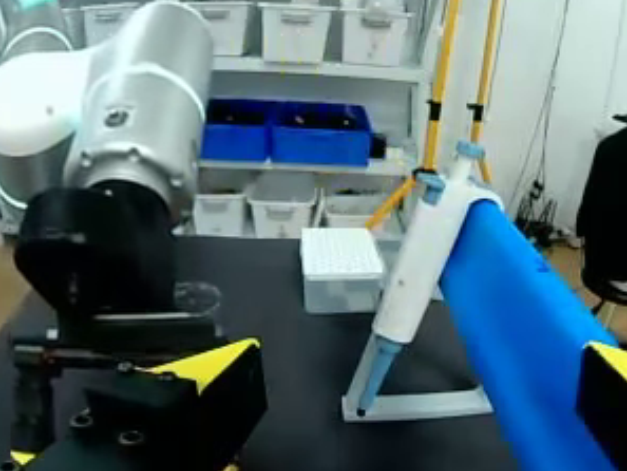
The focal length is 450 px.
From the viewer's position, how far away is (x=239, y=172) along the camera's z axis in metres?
2.224

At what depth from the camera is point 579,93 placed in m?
2.204

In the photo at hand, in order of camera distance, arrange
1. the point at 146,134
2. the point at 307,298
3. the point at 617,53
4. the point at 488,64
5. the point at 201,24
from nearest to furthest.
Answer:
the point at 146,134, the point at 201,24, the point at 307,298, the point at 488,64, the point at 617,53

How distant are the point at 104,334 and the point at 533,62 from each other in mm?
2541

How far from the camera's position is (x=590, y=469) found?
117 mm

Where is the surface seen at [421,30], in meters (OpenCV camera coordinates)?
(0.507, -1.027, 2.019)

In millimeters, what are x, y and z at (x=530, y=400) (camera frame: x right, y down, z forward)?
(86, 72, 162)

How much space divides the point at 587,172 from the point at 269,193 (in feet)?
6.469

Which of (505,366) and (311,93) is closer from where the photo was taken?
(505,366)

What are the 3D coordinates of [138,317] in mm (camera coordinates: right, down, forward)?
(-94, 44, 220)

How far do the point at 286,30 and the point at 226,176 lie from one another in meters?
0.866

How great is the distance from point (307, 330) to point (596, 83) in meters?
2.540

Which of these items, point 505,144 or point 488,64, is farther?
point 505,144

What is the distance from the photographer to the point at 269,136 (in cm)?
183.2

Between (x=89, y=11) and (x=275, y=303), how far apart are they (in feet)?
5.685

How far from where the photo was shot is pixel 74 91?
12.14 inches

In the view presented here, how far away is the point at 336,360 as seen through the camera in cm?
51.7

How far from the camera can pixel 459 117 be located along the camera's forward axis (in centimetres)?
225.9

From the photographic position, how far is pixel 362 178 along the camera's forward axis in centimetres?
227.9

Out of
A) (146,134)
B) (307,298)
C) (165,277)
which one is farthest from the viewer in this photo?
(307,298)

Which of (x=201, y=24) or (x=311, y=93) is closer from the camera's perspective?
(x=201, y=24)

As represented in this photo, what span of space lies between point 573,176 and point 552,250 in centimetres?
52.4

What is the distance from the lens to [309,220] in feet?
6.632
